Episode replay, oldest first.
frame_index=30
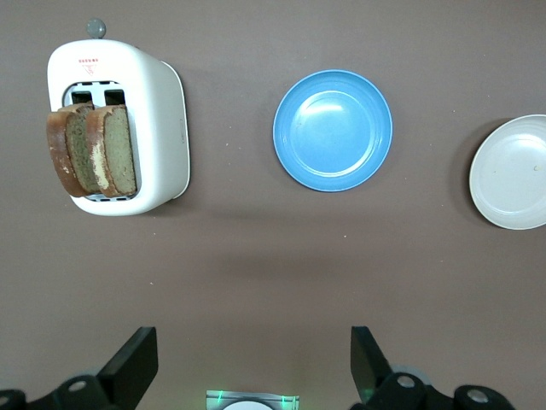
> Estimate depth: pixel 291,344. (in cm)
Along the camera's viewing axis, pixel 291,344 is 65.9 centimeters out.
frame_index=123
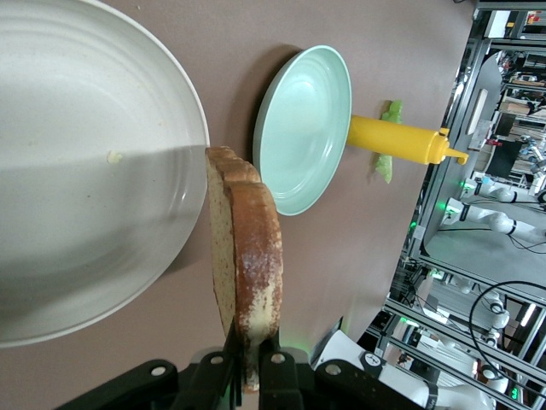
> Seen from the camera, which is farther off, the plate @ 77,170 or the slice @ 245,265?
When the plate @ 77,170 and the slice @ 245,265 are compared by camera distance, the farther is the plate.
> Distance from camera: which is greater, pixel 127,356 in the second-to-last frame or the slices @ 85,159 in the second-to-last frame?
Out of pixel 127,356 in the second-to-last frame and the slices @ 85,159 in the second-to-last frame, the one further from the camera is the slices @ 85,159 in the second-to-last frame.
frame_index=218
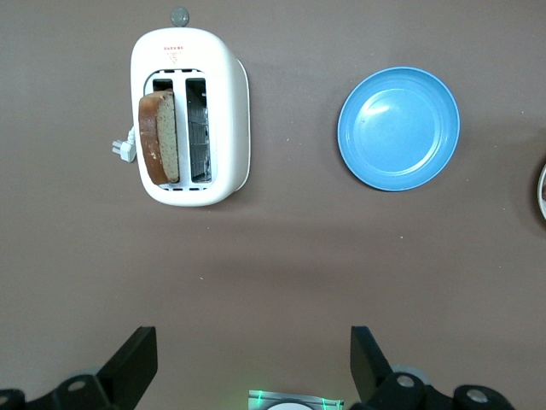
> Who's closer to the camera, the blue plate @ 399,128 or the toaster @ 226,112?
Of the blue plate @ 399,128 and the toaster @ 226,112, the lower depth value goes to the toaster.
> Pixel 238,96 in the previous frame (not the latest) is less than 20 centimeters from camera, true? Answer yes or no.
no
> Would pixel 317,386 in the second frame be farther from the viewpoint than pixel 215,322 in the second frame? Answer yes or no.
no
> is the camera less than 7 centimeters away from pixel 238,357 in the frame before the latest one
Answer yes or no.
no
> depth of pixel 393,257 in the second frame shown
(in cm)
Along the camera's viewing axis, pixel 393,257 in the second frame shown is 129.8 centimeters out.
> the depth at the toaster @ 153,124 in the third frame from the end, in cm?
In camera coordinates, the toaster @ 153,124 in the third frame from the end has a depth of 42.1 centimeters.
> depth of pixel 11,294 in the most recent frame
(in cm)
In camera coordinates, pixel 11,294 in the most recent frame has a depth of 64.9 centimeters.
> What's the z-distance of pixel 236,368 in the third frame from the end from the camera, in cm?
The distance from the camera to pixel 236,368 in the third frame from the end is 67.2 centimeters.
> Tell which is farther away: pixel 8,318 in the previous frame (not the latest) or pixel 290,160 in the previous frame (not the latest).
When pixel 8,318 in the previous frame (not the latest) and pixel 290,160 in the previous frame (not the latest) are compared by camera distance, the farther is pixel 290,160 in the previous frame (not the latest).
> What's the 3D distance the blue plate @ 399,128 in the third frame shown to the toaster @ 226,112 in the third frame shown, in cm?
As the crow flies, the blue plate @ 399,128 in the third frame shown to the toaster @ 226,112 in the third frame shown is 30.2 centimeters.
